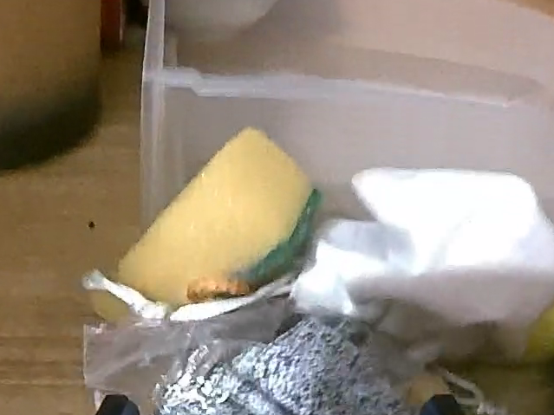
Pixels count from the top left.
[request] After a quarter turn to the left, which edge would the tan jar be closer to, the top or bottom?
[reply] Bottom
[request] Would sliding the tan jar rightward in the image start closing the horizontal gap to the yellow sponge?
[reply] Yes
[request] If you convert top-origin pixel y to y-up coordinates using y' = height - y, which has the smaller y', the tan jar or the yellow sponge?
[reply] The yellow sponge
